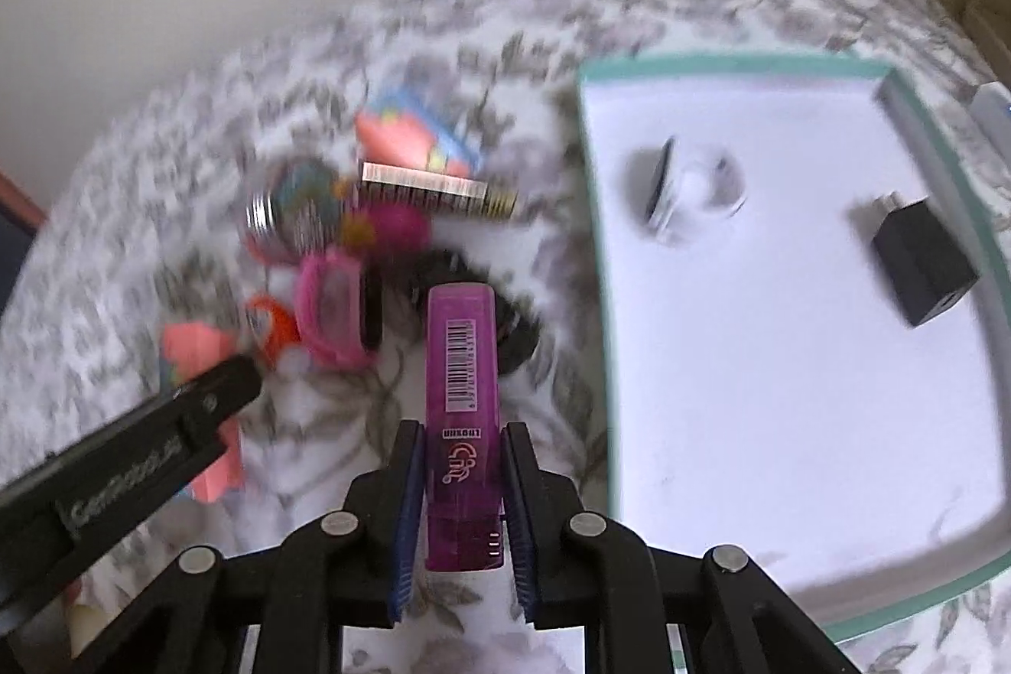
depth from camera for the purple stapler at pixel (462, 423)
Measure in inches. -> I'd say 4.7 inches.
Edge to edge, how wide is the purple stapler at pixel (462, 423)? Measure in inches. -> 0.8 inches, roughly.
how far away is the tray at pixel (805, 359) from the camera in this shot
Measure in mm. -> Maybe 166 millimeters.
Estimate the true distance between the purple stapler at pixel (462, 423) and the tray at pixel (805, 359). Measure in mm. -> 160 millimeters or so.
